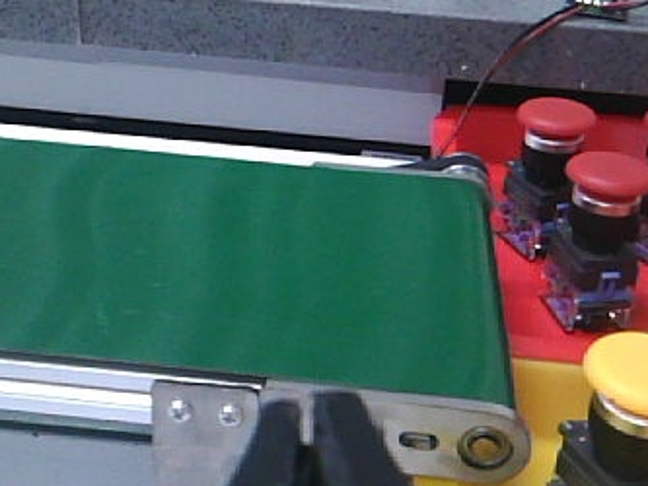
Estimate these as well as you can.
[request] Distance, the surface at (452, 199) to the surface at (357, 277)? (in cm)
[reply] 7.5cm.
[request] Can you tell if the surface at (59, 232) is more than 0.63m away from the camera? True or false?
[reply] False.
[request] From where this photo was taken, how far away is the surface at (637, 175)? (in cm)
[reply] 40.9cm.
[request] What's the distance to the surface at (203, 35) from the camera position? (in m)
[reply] 0.559m.
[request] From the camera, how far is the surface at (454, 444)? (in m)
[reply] 0.292m.
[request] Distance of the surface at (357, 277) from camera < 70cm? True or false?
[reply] True.
